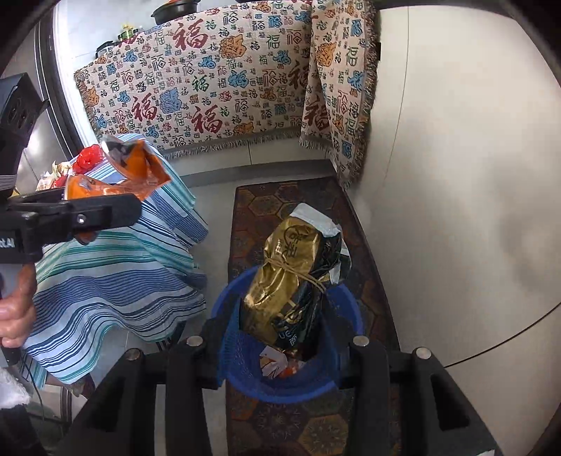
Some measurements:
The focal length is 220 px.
From where this photo was taken, how far away is pixel (130, 353)?
About 0.064m.

Estimate the camera's range to pixel (188, 67).
Somewhere near 0.536m.

Identify whichever of pixel (328, 408) and pixel (180, 156) lies farther from the camera.
My answer is pixel (180, 156).

Which is nearer in depth, pixel (351, 213) or pixel (234, 85)?
Pixel (234, 85), by the look of it.

